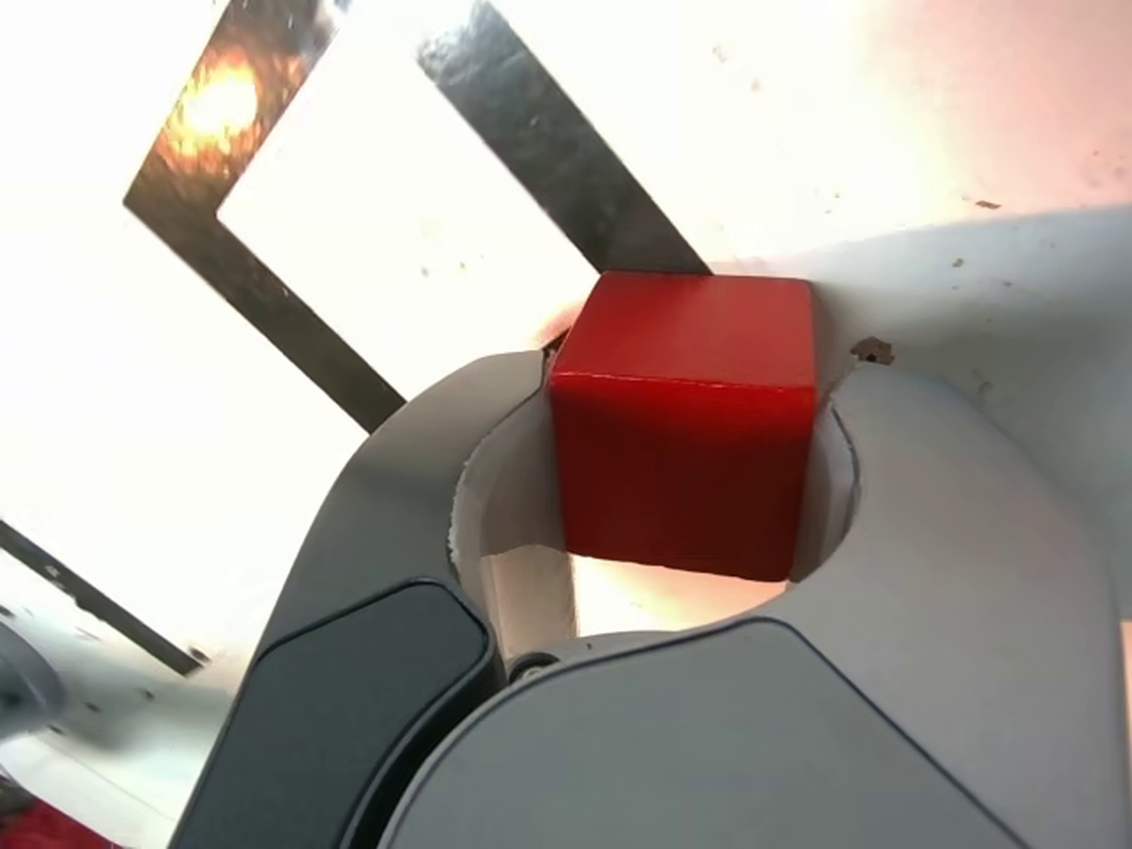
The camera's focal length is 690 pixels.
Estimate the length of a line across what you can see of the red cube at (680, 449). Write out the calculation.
Physical size ≈ 5.3 cm
Edges: (676, 568), (688, 277)
Apparent size = √((688 − 676)² + (568 − 277)²) = 291 px
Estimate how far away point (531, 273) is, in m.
0.142
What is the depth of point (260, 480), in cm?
20.4
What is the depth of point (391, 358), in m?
0.164
